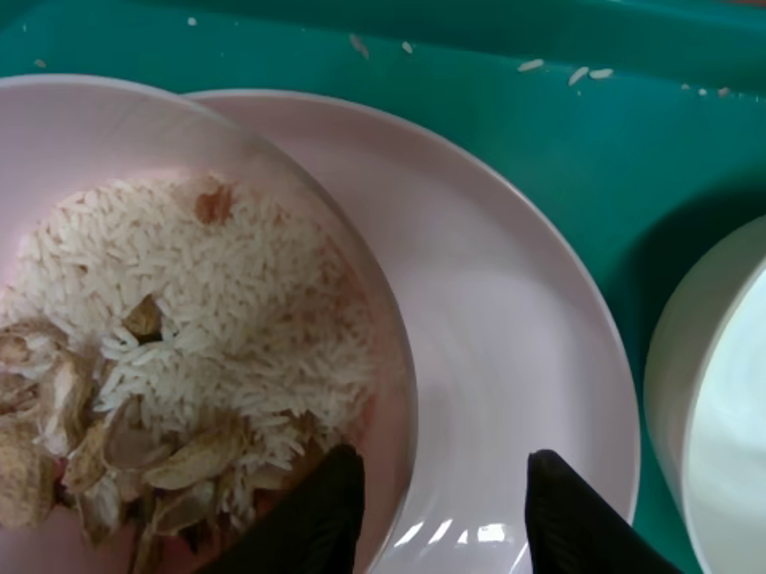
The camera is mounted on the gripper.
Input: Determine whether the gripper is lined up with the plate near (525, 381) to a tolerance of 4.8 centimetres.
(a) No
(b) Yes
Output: b
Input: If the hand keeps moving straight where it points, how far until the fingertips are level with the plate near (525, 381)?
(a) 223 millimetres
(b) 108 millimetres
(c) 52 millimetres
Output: c
